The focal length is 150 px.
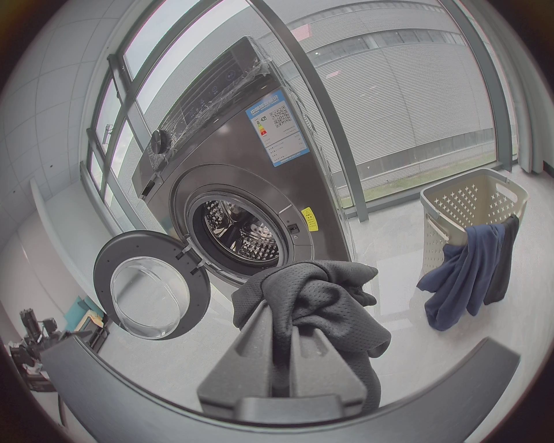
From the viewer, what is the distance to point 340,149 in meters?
0.75

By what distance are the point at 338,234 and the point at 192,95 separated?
1.345ft

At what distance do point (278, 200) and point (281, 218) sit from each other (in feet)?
0.15

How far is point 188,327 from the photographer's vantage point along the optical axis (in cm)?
47.9

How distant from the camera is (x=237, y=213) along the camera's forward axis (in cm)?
75.7

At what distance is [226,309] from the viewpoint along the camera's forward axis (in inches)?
32.88

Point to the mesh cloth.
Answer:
[323, 299]

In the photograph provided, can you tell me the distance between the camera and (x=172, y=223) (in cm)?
45.5

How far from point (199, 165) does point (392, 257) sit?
0.85m

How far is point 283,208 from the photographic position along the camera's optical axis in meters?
0.31

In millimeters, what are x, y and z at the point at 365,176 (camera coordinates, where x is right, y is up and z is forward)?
(618, 314, 931)

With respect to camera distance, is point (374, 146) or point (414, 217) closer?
point (414, 217)

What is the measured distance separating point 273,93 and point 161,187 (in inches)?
15.65

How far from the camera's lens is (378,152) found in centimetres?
81.9

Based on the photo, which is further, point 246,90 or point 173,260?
point 173,260

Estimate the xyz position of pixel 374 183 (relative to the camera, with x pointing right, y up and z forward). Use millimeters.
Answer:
(691, 273, 935)

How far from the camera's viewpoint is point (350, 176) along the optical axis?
0.81m
